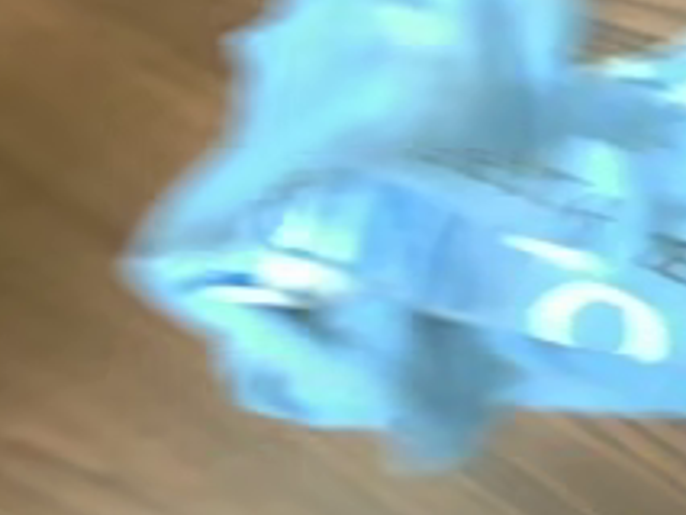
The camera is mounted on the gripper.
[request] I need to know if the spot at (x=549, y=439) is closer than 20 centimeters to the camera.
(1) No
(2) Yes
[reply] (1)
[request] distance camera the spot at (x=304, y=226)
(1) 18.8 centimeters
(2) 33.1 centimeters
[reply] (2)
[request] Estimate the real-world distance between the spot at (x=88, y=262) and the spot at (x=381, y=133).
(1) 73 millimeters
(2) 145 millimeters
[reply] (2)
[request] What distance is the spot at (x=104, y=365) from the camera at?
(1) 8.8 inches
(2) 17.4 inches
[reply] (2)
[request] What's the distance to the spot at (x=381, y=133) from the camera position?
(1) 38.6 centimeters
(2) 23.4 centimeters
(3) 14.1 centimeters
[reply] (1)
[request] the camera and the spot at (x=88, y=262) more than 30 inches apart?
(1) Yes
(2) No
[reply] (2)
